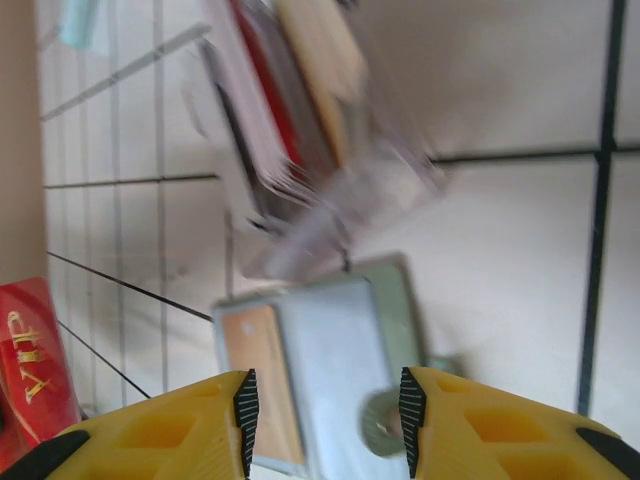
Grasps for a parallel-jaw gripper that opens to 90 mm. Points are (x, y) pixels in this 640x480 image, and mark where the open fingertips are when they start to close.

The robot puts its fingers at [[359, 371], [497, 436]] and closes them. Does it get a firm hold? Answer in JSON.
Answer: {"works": true}

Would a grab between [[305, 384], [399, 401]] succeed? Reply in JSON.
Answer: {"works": false, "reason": "finger_hits_object"}

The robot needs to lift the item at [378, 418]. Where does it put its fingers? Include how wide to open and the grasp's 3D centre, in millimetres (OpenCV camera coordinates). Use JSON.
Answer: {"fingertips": [[411, 349], [423, 455]], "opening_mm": 41, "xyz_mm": [37, 60, 150]}

